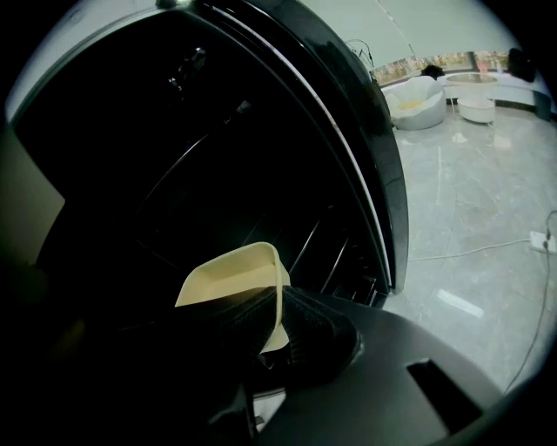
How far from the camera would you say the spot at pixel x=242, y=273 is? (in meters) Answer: About 0.180 meters.
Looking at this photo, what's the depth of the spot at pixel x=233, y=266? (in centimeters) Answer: About 17.6 centimeters.
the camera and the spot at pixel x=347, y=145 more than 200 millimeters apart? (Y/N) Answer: N.
